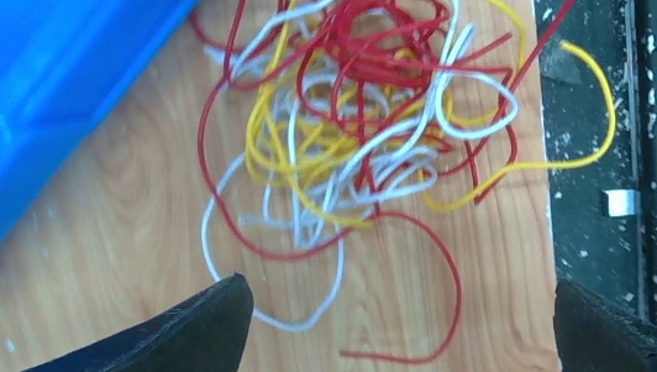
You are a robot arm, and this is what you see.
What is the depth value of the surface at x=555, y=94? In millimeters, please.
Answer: 203
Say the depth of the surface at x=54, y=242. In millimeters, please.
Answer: 237
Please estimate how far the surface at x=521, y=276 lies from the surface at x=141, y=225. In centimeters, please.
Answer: 15.6
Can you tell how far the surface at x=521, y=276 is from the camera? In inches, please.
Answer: 8.0
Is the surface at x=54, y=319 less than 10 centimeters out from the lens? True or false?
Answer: False.
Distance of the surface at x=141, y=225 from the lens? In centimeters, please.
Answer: 22.9
